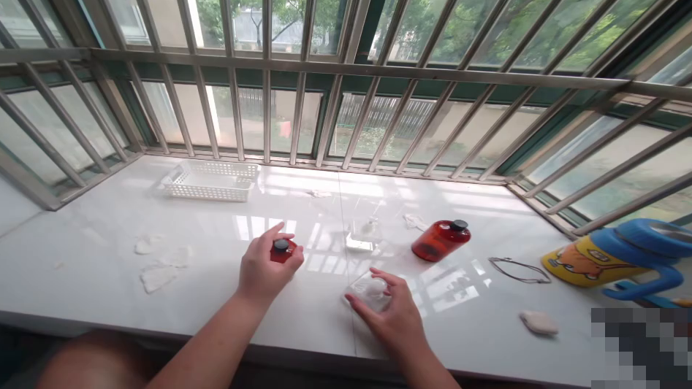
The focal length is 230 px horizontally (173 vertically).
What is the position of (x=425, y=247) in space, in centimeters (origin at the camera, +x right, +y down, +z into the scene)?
(18.1, 17.0, 62.8)

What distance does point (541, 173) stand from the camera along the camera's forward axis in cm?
97.8

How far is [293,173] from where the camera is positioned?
2.715 ft

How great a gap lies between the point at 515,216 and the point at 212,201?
1014 mm

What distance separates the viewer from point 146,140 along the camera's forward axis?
0.73 meters

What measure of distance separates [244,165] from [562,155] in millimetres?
1025

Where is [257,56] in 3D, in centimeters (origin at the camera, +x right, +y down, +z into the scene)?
(-22.8, -48.0, 53.7)

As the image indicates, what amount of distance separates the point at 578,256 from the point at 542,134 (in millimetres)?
523

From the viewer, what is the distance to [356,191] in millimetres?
784

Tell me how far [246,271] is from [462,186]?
872mm

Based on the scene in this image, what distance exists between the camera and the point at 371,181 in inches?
33.80

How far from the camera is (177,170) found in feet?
1.97

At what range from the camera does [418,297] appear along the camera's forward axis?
1534 mm

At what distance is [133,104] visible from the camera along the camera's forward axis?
0.62 m

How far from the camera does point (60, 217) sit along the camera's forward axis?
432 millimetres

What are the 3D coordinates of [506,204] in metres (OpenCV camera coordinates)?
(0.544, 0.045, 0.977)
